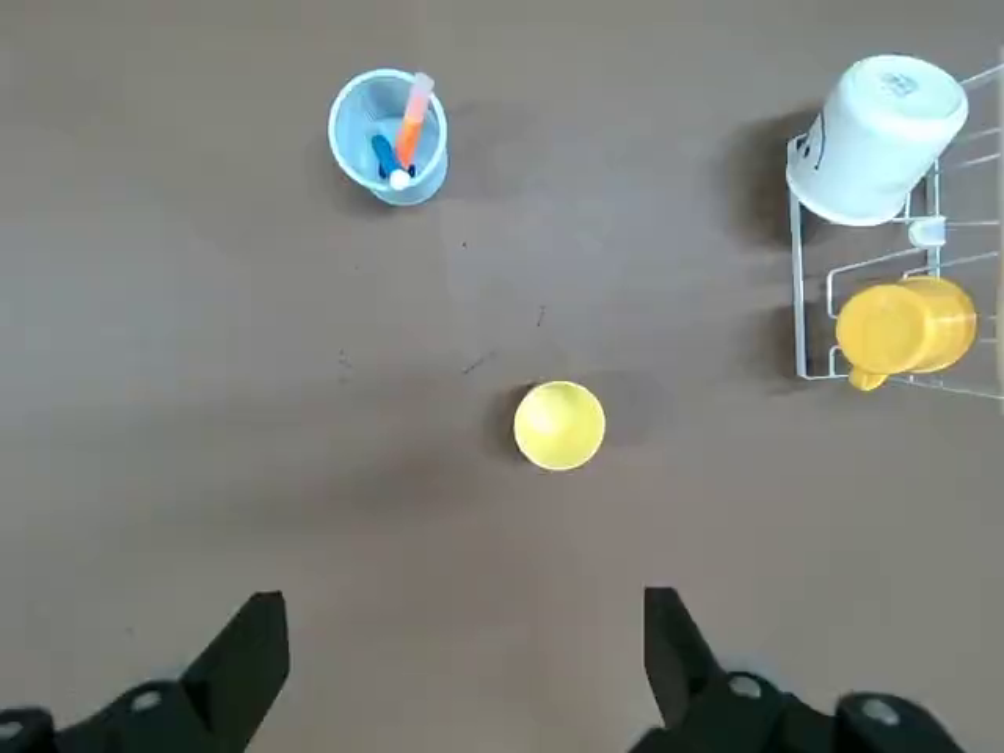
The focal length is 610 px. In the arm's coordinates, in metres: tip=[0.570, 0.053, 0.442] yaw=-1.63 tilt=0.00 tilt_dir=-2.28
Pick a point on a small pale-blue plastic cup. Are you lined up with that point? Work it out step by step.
Small pale-blue plastic cup: pixel (367, 109)
Spot straight below the gripper: (495, 382)
Offset right in the picture ≈ -0.101 m
Offset up in the picture ≈ 0.233 m
Picture right, in the arm's axes = (cos(yaw), sin(yaw)) = (cos(-1.63), sin(-1.63)) = (-0.059, -0.998)
Picture up, in the arm's axes = (-sin(yaw), cos(yaw)) = (0.998, -0.059)
Move = offset right × picture right + offset up × picture up = -0.101 × (-0.059, -0.998) + 0.233 × (0.998, -0.059) = (0.238, 0.087) m
New position = tip + move = (0.570, 0.053) + (0.238, 0.087) = (0.808, 0.140) m
Distance to move = √(0.238² + 0.087²) = 0.253 m
Lined up (within 0.02 m)? 0.253 ≥ 0.02, so no
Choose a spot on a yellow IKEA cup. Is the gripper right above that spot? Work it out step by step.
Yellow IKEA cup: pixel (915, 322)
Spot straight below the gripper: (495, 382)
Offset right in the picture ≈ 0.297 m
Offset up in the picture ≈ 0.061 m
Picture right, in the arm's axes = (cos(yaw), sin(yaw)) = (cos(-1.63), sin(-1.63)) = (-0.059, -0.998)
Picture up, in the arm's axes = (-sin(yaw), cos(yaw)) = (0.998, -0.059)
Move = offset right × picture right + offset up × picture up = 0.297 × (-0.059, -0.998) + 0.061 × (0.998, -0.059) = (0.043, -0.300) m
New position = tip + move = (0.570, 0.053) + (0.043, -0.300) = (0.613, -0.247) m
Distance to move = √(0.043² + (-0.300)²) = 0.303 m
Lined up (within 0.02 m)? 0.303 ≥ 0.02, so no
